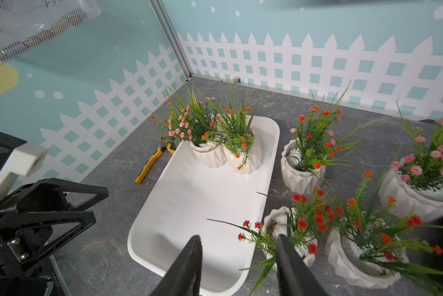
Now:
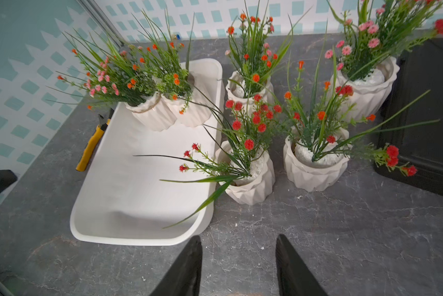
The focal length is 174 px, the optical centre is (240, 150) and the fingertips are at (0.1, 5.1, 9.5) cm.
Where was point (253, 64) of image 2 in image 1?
[316, 150]
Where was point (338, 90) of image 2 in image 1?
[407, 221]
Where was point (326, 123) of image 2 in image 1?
[388, 244]
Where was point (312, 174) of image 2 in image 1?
[359, 276]
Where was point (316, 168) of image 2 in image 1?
[365, 273]
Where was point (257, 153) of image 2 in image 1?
[307, 236]
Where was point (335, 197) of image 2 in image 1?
out of view
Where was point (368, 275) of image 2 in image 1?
out of view
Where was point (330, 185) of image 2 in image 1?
[375, 289]
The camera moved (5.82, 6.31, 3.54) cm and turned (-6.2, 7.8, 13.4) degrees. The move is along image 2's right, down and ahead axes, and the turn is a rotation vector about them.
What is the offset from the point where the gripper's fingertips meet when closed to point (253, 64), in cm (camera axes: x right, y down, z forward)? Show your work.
In image 1: (316, 150)
Lens distortion: small, but non-square pixels can throw off triangulation
Depth ≈ 28.5 cm
Right of the camera ≈ 2.3 cm
Down from the camera ≈ -13.1 cm
Offset = (right, down, depth) − fingertips = (2.3, -13.1, 28.5) − (0.1, 5.1, 9.5) = (2.2, -18.2, 19.0) cm
Is that point where the fingertips would close? no
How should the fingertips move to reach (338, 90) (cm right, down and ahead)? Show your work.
In image 1: (407, 221)
Lens distortion: small, but non-square pixels can throw off triangulation
Depth ≈ 17.0 cm
Right of the camera ≈ 9.6 cm
Down from the camera ≈ -5.4 cm
Offset = (right, down, depth) − fingertips = (9.6, -5.4, 17.0) − (0.1, 5.1, 9.5) = (9.5, -10.5, 7.5) cm
Is that point where the fingertips would close? no
